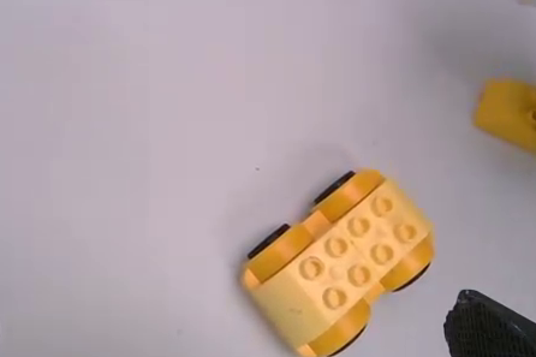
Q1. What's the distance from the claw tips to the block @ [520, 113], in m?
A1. about 0.266 metres

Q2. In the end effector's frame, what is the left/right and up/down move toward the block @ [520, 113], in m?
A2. right: 0.183 metres and down: 0.034 metres

